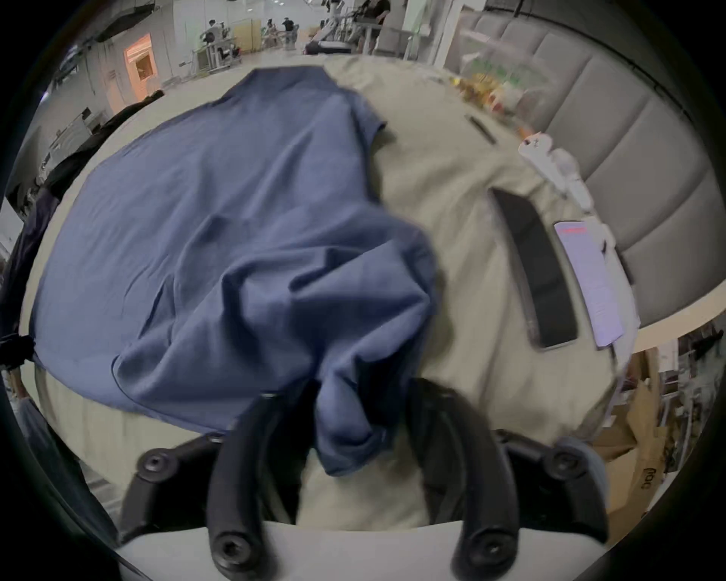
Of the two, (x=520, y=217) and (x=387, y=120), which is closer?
(x=520, y=217)

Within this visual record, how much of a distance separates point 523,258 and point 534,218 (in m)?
0.064

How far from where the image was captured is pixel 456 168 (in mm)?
176

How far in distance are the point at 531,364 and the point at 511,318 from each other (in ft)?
0.126

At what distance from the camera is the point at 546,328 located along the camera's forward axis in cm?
12.3

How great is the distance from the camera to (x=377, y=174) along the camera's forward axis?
158 millimetres

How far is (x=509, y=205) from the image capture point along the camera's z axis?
0.166m

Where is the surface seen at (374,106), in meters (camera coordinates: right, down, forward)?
(0.013, -0.231, 0.204)

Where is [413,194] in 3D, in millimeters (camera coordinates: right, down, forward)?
(39, -75, 153)

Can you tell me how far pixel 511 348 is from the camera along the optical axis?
12.0cm

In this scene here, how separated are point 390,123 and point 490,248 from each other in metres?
0.174

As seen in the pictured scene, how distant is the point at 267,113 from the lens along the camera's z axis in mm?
193

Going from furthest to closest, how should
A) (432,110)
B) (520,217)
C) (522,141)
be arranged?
(522,141) → (432,110) → (520,217)

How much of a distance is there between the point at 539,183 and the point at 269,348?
1.176 feet

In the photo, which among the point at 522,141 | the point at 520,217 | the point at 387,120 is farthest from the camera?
the point at 522,141

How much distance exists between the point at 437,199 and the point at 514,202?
3.70 inches

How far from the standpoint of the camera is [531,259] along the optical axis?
0.144 metres

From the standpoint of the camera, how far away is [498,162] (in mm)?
199

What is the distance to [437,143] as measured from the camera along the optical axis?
188 mm

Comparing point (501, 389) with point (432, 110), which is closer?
point (501, 389)

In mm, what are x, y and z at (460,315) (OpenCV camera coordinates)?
(62, 16, 128)

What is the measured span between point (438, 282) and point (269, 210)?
13.5 centimetres

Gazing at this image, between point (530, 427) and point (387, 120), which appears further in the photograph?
point (387, 120)
